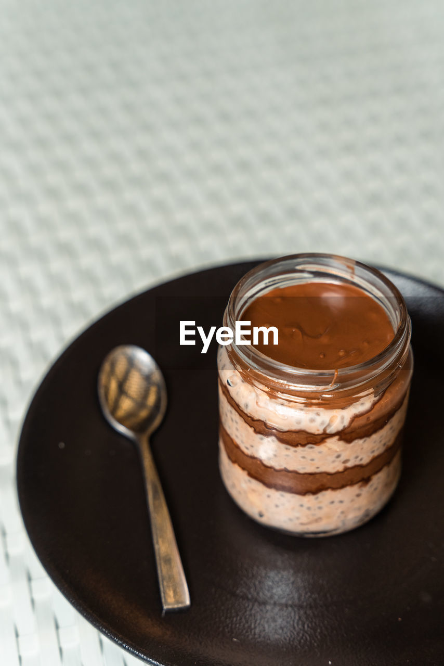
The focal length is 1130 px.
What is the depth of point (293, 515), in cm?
39.3
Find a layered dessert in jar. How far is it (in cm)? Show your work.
Position in the image: (313, 394)
Opposite edges: (305, 535), (323, 256)
Apparent size = √((323 - 305)² + (535 - 256)²) = 280 px
Real size ≈ 9.4 cm
Distance = focal length × real size / apparent size = 1130 × 9.4 / 280 = 37.9 cm
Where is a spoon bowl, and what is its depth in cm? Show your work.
Position in the image: (132, 391)
Opposite edges: (122, 345), (140, 433)
Apparent size = √((140 - 122)² + (433 - 345)²) = 90 px
Real size ≈ 3.5 cm
Distance = focal length × real size / apparent size = 1130 × 3.5 / 90 = 43.9 cm
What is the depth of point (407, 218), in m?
0.557
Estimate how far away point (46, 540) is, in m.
0.388
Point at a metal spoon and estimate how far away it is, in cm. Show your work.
Position in the image: (138, 423)
Opposite edges: (121, 345), (178, 606)
Apparent size = √((178 - 121)² + (606 - 345)²) = 267 px
Real size ≈ 10.3 cm
Distance = focal length × real size / apparent size = 1130 × 10.3 / 267 = 43.6 cm
